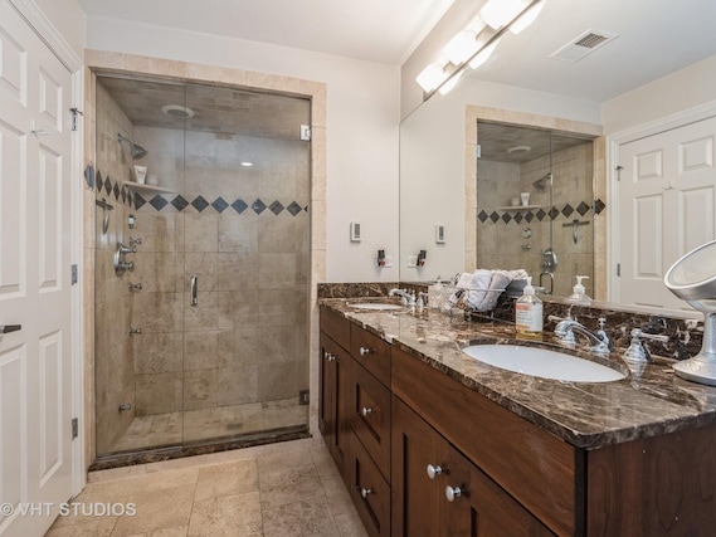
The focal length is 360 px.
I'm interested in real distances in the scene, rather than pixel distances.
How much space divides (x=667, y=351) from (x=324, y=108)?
6.76ft

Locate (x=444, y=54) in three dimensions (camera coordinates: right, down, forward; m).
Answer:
(0.46, -1.13, 1.90)

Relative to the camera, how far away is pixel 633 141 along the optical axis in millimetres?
1036

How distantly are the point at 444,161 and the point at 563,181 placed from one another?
80 cm

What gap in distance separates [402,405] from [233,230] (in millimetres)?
1965

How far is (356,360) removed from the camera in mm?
1515

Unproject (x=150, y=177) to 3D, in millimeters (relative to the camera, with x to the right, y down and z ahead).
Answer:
(-1401, -612, 2433)

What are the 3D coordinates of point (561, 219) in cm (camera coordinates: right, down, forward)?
(74, -18, 130)

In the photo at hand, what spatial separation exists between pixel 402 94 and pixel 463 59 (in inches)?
27.1

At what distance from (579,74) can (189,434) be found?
2633mm

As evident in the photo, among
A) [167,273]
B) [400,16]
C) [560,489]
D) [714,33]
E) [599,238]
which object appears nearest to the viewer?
[560,489]

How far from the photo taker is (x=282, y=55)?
2174mm

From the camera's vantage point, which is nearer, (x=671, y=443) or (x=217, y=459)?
(x=671, y=443)

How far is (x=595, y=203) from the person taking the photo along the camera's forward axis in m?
1.15

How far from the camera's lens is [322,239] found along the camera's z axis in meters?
2.24

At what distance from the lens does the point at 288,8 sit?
184 centimetres

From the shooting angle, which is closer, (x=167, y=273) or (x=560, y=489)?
(x=560, y=489)

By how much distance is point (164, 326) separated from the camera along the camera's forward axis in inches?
99.2

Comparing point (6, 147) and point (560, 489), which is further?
point (6, 147)

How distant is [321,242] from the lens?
7.33ft

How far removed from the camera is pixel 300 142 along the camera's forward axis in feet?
7.66

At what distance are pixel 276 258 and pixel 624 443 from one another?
2300mm

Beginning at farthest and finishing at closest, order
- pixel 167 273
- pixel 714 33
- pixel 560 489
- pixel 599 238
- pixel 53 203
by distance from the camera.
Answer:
pixel 167 273, pixel 53 203, pixel 599 238, pixel 714 33, pixel 560 489
